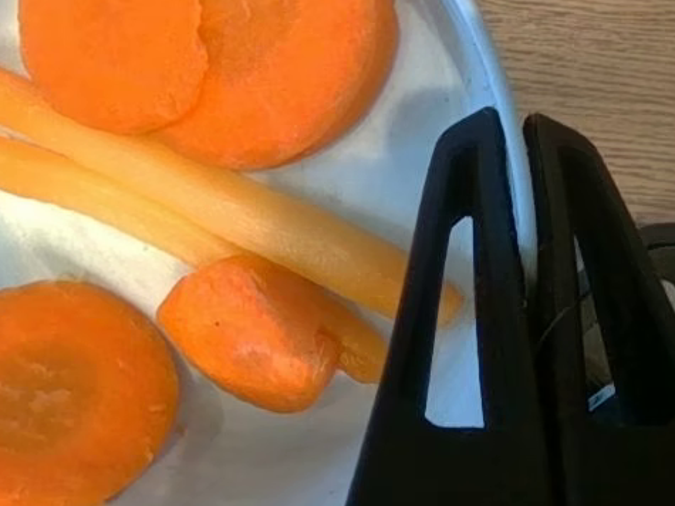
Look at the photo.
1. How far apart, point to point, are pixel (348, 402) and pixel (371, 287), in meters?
Just about 0.024 m.
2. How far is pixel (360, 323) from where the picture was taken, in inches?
About 6.0 in.
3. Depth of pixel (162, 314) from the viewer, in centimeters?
Roughly 15.9 cm.
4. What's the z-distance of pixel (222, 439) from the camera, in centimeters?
The camera is 16.4 cm from pixel (222, 439).
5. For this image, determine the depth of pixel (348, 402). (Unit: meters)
Estimated at 0.160 m.
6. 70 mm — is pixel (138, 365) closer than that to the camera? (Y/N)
N
